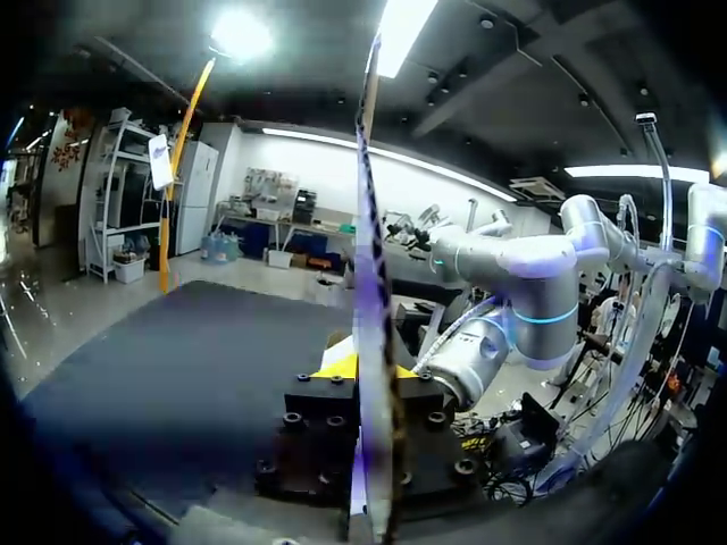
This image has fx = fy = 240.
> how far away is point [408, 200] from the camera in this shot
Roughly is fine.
495 cm
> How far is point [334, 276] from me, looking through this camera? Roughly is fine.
410 cm
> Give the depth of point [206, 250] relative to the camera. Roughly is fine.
317 cm
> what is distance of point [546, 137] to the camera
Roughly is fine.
276 cm
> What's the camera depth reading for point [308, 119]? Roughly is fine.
405 cm
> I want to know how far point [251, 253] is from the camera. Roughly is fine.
418 cm
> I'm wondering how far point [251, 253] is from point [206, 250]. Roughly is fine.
107 cm
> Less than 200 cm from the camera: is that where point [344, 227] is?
No
